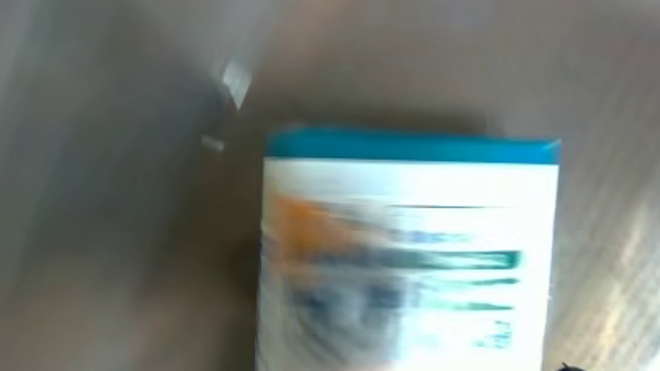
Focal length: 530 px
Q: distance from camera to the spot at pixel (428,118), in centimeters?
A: 16.9 centimeters
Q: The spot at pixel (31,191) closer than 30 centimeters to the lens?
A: yes
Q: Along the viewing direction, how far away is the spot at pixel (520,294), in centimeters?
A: 14.0 centimeters
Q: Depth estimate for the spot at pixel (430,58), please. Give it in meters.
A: 0.169 meters
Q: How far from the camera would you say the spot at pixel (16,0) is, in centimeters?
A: 17.3 centimeters
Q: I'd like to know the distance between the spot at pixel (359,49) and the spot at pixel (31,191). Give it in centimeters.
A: 12.3 centimeters
